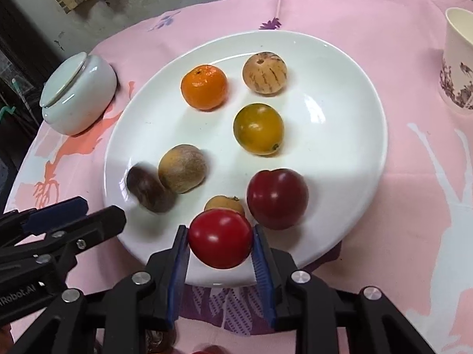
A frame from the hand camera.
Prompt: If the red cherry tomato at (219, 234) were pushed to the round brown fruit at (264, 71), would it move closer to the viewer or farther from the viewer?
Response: farther

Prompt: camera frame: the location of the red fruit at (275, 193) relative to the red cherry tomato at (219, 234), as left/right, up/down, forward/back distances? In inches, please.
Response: right: 1.3 inches, up: 0.6 inches and forward: 1.2 inches

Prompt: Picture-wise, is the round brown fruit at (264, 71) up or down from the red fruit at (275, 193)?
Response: up

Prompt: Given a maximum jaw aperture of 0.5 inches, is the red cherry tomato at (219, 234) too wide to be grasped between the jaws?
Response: yes

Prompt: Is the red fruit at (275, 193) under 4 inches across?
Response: yes

